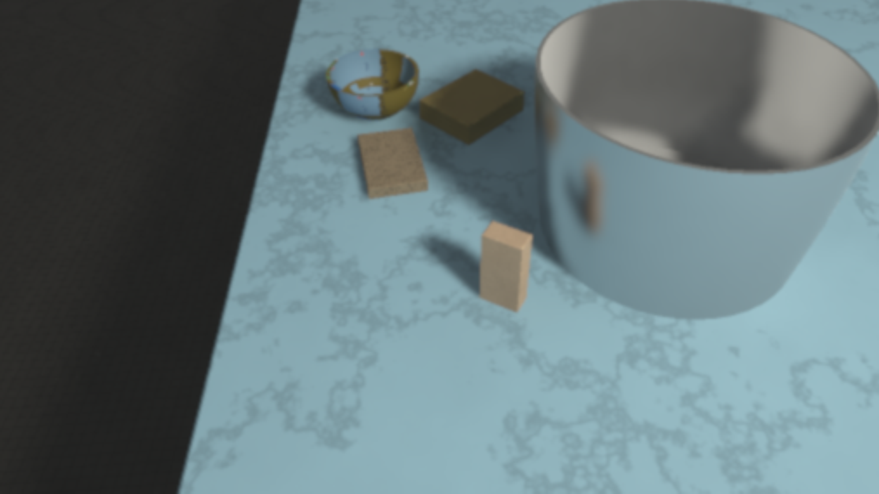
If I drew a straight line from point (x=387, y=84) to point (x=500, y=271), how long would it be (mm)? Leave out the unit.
278
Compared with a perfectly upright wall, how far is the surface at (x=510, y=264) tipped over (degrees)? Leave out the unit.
0
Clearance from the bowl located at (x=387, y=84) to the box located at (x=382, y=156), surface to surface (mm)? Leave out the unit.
17
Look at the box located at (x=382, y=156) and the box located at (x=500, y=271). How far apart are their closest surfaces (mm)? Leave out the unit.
108
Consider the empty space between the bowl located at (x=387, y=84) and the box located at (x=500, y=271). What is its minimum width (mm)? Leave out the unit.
196
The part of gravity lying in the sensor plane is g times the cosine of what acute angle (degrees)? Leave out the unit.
45
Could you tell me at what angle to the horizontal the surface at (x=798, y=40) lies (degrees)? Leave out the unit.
88
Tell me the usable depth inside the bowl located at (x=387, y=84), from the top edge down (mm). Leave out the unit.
36
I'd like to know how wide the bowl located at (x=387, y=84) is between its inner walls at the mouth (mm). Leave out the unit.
75
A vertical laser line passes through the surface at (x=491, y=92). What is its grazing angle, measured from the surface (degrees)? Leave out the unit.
90
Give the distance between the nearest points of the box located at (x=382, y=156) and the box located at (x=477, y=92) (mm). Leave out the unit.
24
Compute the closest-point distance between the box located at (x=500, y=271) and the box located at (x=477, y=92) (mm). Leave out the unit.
159
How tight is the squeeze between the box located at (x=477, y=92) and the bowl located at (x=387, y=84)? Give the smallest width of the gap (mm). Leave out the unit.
6
